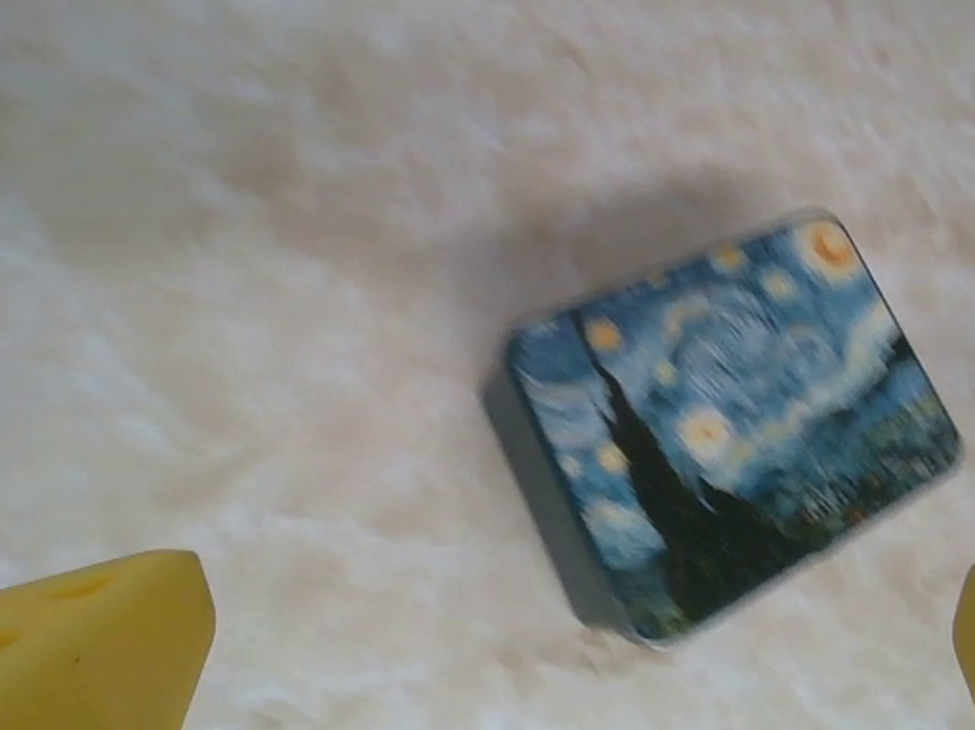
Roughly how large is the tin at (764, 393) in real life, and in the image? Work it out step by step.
Physical span ≈ 18.5 cm
Opposite edges: (532, 518), (897, 322)
Span in the image = √((897 − 532)² + (518 − 322)²) = 414 px
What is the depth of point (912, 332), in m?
0.432
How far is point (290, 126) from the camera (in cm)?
36.4
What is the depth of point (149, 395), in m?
0.308
